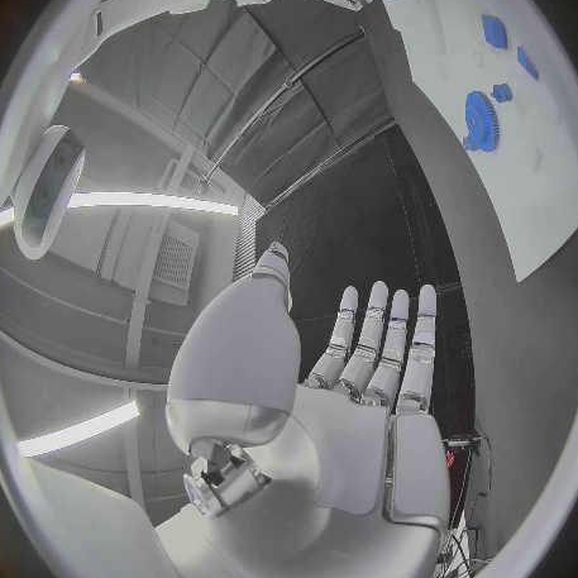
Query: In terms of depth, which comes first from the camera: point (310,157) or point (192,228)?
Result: point (310,157)
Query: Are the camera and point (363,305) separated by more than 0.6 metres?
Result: yes
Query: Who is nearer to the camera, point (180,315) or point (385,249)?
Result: point (385,249)
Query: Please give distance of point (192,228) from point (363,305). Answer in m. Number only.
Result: 2.311
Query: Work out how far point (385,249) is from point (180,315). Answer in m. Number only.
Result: 2.128
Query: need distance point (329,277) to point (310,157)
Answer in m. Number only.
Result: 0.763
